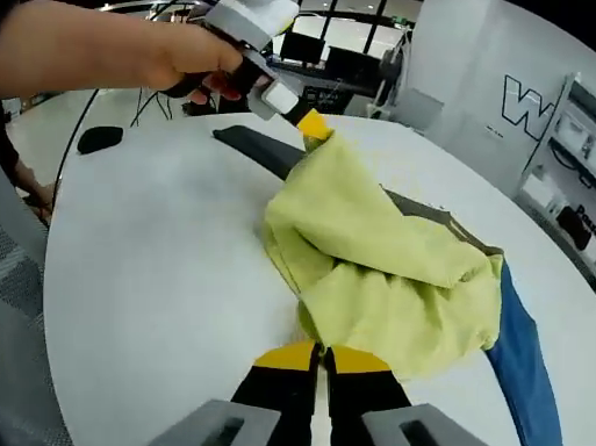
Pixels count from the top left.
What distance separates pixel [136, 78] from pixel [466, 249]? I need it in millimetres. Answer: 396 millimetres
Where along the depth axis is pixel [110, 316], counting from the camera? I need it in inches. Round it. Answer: 6 inches
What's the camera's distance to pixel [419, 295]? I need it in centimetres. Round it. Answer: 22 centimetres
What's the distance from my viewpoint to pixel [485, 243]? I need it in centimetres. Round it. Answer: 36 centimetres
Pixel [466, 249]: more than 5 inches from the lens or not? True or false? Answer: true
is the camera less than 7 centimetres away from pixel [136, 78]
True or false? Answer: false
